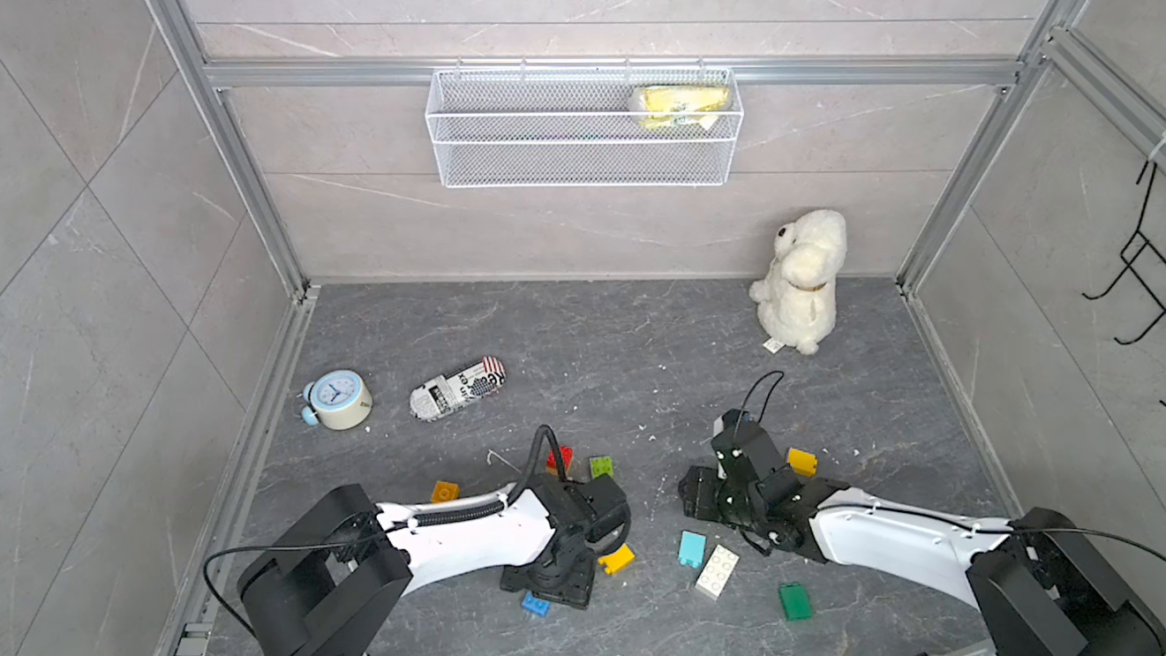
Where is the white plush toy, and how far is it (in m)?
(797, 298), 1.066 m
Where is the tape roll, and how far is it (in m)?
(340, 401), 1.010 m
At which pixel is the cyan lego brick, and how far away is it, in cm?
(693, 546), 89.2 cm
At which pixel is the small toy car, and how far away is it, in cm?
(442, 395), 102.6 cm
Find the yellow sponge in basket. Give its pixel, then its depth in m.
(669, 105), 0.864 m
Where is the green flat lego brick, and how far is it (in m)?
(795, 599), 0.844 m
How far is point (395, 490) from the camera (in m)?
0.962
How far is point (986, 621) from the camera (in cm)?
46.8
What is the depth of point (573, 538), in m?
0.632
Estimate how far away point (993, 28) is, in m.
0.907
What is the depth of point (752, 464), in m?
0.706
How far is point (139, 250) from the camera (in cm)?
82.6
